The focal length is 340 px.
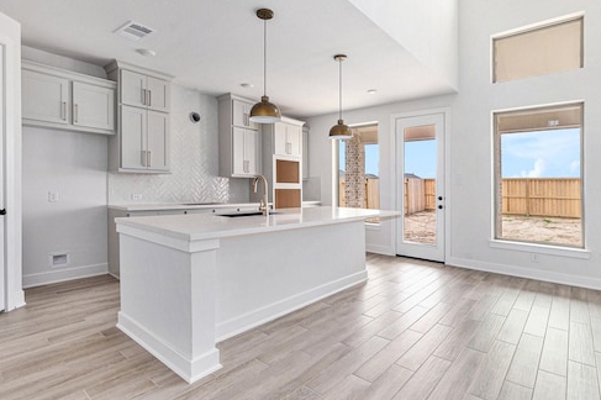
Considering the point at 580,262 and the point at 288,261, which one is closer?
the point at 288,261

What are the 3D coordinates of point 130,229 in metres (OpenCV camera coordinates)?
(-1.29, 0.22, 2.51)

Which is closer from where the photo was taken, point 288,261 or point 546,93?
point 288,261

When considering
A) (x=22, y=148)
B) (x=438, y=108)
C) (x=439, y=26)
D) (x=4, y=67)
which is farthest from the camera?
(x=438, y=108)

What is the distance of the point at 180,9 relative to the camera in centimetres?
265

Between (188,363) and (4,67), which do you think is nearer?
(188,363)

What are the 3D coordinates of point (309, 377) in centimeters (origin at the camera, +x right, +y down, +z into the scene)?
(5, 105, 205)

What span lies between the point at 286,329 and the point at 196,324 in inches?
35.4

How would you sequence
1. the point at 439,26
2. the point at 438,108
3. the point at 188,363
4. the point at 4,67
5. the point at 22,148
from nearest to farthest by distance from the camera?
the point at 188,363, the point at 4,67, the point at 22,148, the point at 439,26, the point at 438,108

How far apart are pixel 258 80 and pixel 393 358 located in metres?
3.63

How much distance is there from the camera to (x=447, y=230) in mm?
5054

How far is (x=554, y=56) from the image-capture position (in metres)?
4.21

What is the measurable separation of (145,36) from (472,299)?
4130 mm

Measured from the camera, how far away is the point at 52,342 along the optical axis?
2.40 meters

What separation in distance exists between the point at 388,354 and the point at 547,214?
137 inches

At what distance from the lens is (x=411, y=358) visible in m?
2.28

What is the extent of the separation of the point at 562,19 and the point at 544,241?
276 centimetres

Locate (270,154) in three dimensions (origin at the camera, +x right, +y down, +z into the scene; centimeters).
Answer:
(-50, -74, 550)

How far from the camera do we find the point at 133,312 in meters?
2.54

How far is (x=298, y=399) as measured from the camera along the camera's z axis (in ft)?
6.03

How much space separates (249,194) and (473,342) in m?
4.06

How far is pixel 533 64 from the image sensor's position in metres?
4.35

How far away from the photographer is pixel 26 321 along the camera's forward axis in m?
2.76
